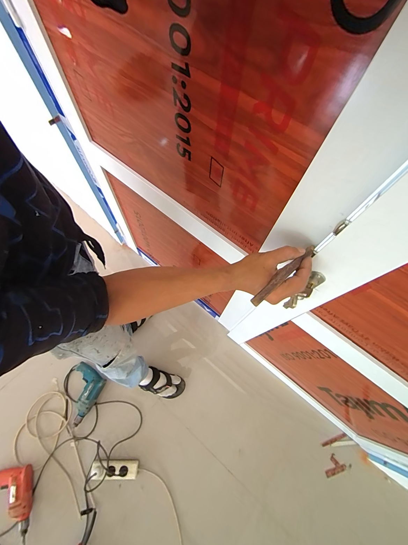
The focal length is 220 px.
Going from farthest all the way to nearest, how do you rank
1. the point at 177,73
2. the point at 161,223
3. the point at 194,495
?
the point at 194,495 → the point at 161,223 → the point at 177,73

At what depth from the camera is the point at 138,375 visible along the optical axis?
89.9 cm

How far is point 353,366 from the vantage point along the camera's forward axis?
1.801 feet

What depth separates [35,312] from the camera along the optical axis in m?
0.232

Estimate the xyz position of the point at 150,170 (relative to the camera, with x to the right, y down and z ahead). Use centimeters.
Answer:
(-14.4, -27.5, 58.8)

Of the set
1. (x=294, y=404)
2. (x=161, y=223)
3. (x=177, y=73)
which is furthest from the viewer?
(x=294, y=404)

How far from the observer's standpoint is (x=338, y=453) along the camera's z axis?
40.81 inches

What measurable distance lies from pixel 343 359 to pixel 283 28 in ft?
2.096

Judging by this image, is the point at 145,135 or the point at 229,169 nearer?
the point at 229,169

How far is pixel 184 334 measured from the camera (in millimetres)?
2437

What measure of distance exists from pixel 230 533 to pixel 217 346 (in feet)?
3.445

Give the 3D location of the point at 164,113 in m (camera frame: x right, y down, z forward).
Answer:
(-0.074, -0.298, 0.410)

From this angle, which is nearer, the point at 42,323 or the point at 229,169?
the point at 42,323

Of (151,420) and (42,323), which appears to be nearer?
(42,323)

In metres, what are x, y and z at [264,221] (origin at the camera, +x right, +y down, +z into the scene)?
(0.121, -0.102, 0.438)

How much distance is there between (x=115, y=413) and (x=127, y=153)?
3.587 feet

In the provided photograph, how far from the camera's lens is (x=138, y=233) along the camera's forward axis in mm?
1082

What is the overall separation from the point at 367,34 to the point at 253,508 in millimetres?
1405

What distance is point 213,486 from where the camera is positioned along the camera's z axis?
37.53 inches

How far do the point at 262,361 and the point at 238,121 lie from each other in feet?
3.508

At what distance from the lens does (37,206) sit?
28.8 centimetres

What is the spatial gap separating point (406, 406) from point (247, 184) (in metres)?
0.634

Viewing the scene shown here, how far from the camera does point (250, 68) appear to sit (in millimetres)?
267
